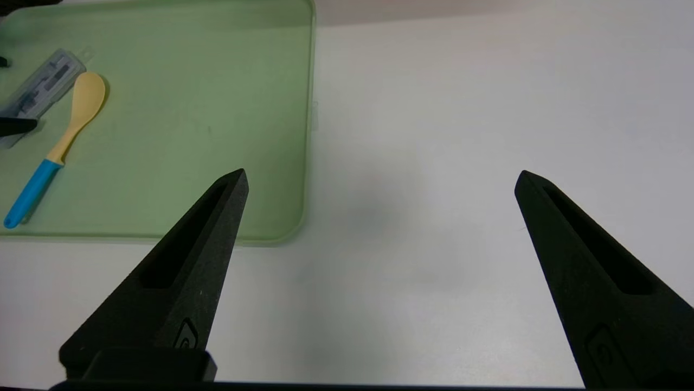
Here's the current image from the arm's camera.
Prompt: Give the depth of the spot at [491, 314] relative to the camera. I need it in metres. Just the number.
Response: 0.293

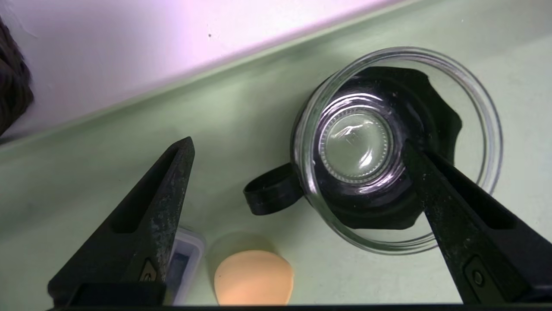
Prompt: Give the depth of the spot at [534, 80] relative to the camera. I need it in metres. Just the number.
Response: 0.157

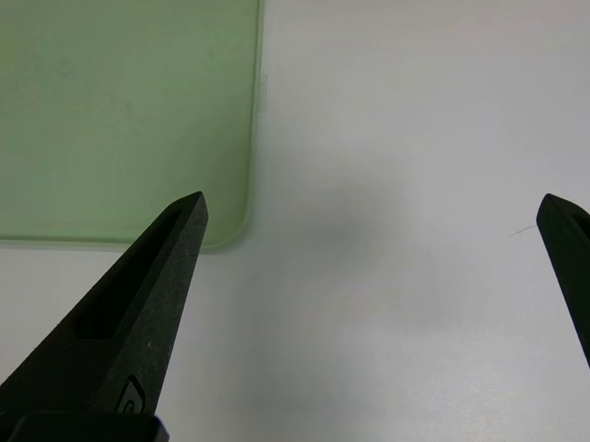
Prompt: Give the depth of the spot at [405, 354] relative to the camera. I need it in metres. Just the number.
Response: 0.297

